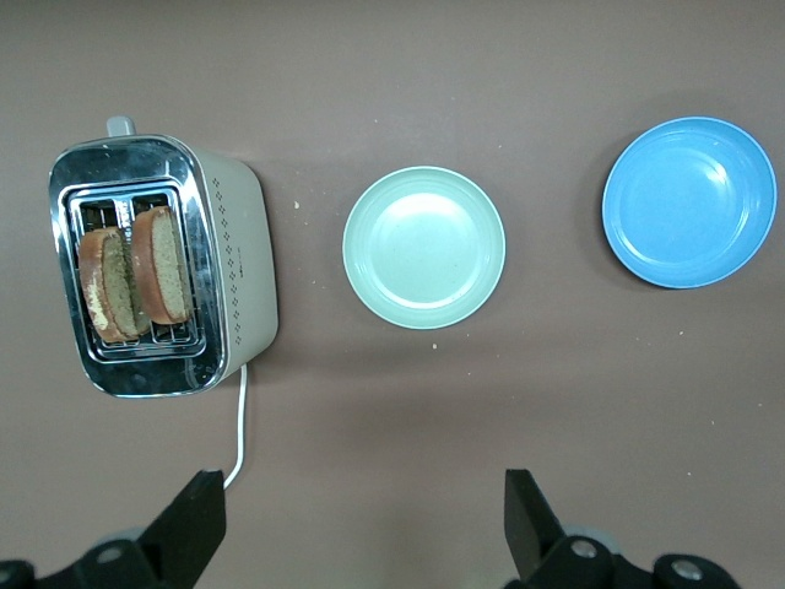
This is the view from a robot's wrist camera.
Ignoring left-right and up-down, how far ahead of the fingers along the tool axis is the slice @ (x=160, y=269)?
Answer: 25.1 centimeters
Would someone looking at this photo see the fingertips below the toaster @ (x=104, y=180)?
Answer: yes
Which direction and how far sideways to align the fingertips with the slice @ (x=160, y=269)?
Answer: left: 19.5 centimeters
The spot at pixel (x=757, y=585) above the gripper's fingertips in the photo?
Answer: no
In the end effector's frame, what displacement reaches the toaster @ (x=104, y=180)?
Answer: left: 25.9 centimeters / up: 14.7 centimeters / forward: 28.4 centimeters
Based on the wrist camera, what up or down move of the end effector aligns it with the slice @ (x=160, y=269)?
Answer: up: 6.7 centimeters
